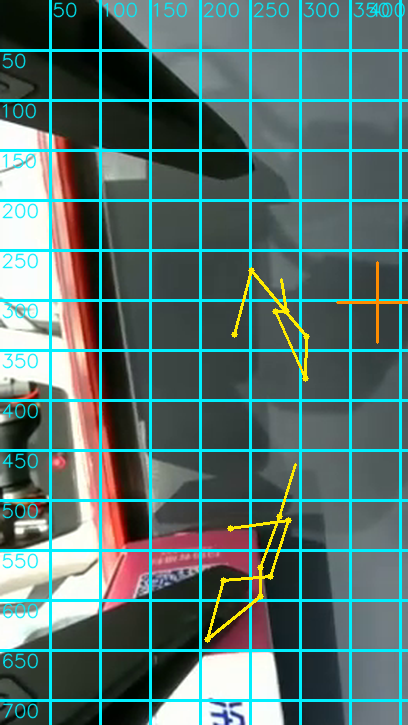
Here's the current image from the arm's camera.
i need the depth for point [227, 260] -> 161 mm
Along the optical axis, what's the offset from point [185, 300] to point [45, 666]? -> -71 mm
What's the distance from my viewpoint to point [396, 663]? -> 172 mm
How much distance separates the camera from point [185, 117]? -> 99 mm
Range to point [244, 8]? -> 151 mm
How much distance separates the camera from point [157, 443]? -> 169 mm
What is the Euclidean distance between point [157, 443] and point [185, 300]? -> 48 mm
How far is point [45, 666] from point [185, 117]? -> 105 mm
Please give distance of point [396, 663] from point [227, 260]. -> 145 mm
